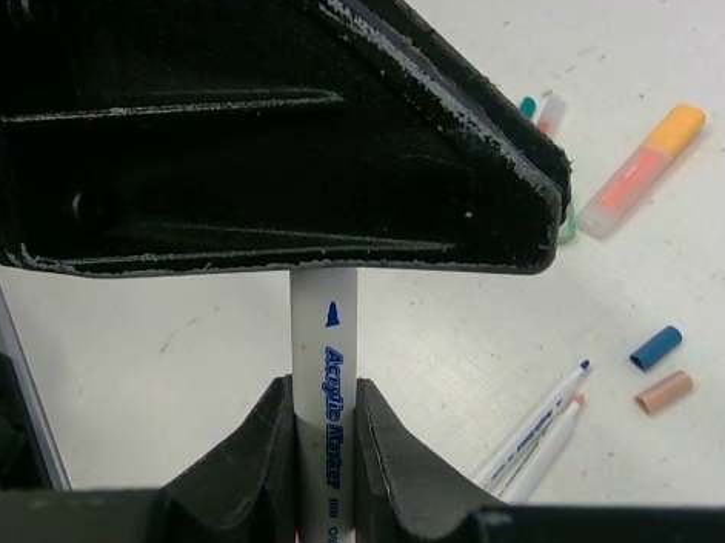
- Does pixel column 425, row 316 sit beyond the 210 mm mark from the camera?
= Yes.
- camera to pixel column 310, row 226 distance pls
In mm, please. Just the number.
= 90
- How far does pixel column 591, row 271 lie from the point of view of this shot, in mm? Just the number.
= 415
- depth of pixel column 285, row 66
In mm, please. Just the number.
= 79
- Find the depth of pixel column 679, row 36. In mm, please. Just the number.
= 498
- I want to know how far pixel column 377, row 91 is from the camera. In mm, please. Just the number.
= 78
